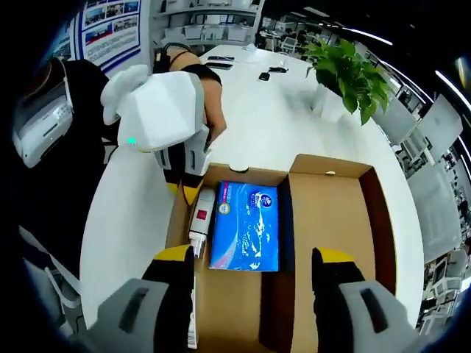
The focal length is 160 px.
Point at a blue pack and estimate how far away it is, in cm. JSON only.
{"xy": [246, 224], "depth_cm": 21.7}
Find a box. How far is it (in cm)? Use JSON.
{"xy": [333, 206], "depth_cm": 20.7}
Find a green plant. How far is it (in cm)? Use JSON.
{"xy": [349, 75], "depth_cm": 32.2}
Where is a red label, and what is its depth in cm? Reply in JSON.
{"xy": [202, 213], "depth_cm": 24.0}
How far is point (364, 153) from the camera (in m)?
0.47
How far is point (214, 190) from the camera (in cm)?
26.6
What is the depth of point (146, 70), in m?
0.09
